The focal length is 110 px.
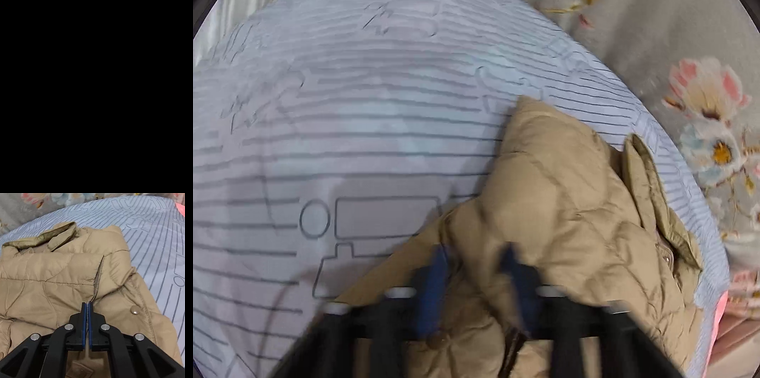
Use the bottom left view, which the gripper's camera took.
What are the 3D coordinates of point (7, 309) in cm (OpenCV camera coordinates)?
(-13.2, 4.2, 13.3)

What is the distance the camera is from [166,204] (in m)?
0.354

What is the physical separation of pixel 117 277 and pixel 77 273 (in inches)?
2.18

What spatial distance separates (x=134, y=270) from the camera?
0.547 feet

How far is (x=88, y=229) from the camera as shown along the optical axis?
261 mm

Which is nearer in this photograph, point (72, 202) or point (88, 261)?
point (88, 261)

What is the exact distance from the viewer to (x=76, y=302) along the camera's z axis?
0.138 m

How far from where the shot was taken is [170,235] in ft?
0.798

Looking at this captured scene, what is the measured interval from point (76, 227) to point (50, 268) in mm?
166

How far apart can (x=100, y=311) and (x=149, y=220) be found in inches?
14.71

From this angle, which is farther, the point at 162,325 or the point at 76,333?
the point at 162,325

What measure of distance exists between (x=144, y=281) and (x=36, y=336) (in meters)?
0.155

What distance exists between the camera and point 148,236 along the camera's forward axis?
252 mm

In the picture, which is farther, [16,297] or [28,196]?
[28,196]

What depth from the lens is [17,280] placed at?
15.7 cm

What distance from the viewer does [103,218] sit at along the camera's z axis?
352mm

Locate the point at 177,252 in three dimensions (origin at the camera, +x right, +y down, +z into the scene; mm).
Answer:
(207, -74, 200)

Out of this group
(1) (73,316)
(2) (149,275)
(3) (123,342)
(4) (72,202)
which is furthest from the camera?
(4) (72,202)

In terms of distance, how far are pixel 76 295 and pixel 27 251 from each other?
0.240 meters

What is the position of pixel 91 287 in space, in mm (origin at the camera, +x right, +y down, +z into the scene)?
(-1, 3, 143)

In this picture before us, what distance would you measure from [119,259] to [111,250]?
2.5cm

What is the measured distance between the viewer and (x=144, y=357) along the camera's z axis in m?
0.049

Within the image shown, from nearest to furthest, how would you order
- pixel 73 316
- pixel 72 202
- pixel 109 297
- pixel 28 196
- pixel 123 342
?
pixel 123 342 → pixel 73 316 → pixel 109 297 → pixel 28 196 → pixel 72 202
